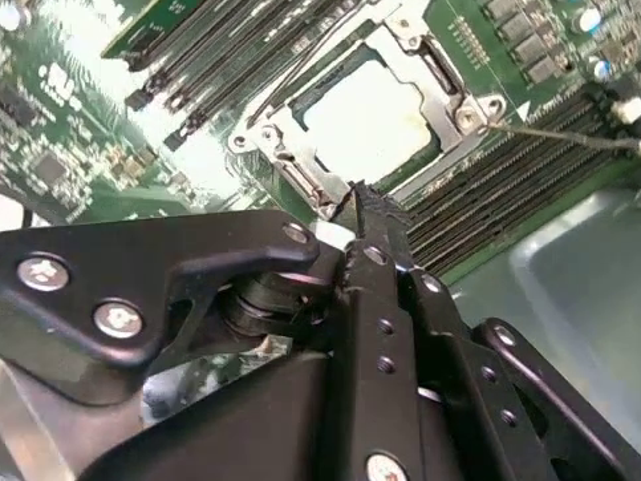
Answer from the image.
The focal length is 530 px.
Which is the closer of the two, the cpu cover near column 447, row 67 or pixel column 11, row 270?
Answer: Pixel column 11, row 270.
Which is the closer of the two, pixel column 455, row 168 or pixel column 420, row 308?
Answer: Pixel column 420, row 308.
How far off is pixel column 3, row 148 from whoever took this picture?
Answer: Depth: 23.1 cm.
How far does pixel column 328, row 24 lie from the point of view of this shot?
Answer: That's 20.6 cm.
